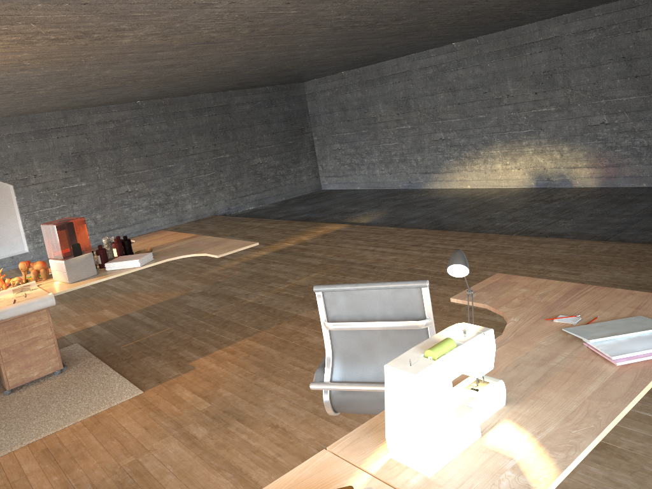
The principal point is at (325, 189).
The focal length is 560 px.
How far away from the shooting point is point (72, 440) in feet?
11.0

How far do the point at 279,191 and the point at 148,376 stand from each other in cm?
886

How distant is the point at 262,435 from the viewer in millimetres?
3044

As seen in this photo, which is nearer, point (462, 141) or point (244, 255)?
point (244, 255)

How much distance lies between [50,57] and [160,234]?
1.96 metres

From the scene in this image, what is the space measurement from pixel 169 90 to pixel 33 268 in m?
5.59

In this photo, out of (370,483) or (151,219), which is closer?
(370,483)

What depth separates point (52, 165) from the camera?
9.86 metres

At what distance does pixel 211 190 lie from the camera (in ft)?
38.7

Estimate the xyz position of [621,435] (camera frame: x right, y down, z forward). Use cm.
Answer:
(134, 111, 255)

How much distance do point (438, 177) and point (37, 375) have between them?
798cm

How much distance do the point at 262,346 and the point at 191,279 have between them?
264cm

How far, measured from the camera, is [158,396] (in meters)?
3.73

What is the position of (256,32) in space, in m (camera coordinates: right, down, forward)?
(-0.65, -1.48, 5.26)

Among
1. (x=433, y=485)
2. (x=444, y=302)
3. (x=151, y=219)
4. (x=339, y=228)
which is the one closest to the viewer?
(x=433, y=485)

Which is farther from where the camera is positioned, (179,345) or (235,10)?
(179,345)

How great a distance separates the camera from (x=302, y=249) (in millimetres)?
7301

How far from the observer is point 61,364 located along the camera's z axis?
4385 millimetres

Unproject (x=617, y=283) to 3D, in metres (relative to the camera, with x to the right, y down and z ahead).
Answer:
(2.25, 0.72, 4.33)

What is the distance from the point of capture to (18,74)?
17.5ft

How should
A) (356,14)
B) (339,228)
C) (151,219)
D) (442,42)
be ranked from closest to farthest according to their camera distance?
(356,14) < (339,228) < (442,42) < (151,219)

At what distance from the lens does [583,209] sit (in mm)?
7223

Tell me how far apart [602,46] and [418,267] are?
4718 millimetres
